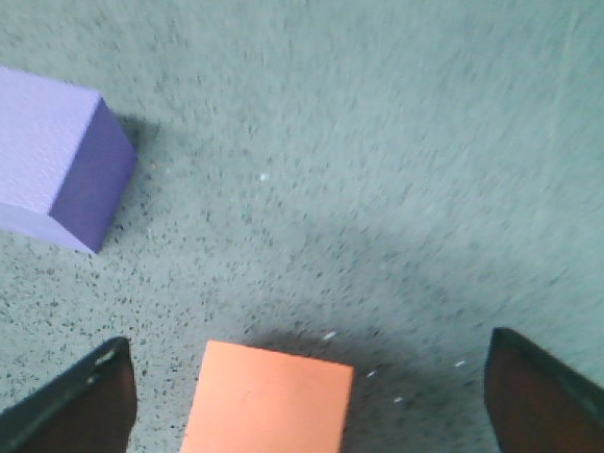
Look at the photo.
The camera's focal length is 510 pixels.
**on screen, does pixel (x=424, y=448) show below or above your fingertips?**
Below

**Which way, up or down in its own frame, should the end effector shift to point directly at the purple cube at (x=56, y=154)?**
Up

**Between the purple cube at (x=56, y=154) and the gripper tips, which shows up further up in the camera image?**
The purple cube at (x=56, y=154)

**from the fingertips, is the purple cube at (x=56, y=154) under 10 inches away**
Yes

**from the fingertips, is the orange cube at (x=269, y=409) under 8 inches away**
Yes

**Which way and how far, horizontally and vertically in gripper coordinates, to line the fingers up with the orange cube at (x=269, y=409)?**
Left: 0.7 inches and down: 2.5 inches

